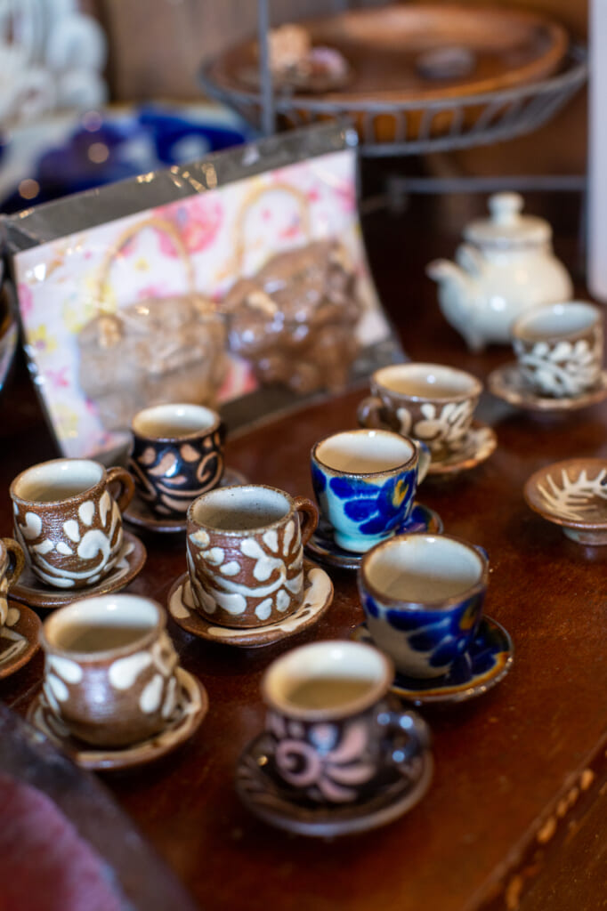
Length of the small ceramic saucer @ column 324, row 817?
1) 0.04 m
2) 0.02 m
1
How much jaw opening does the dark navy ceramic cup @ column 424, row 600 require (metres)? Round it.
0.03 m
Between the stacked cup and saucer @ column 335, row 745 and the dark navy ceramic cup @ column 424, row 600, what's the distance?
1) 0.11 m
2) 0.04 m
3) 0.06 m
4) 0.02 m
3
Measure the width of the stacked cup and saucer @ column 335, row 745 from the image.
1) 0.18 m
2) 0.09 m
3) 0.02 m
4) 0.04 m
4
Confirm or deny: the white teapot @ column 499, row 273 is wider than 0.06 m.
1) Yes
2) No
2
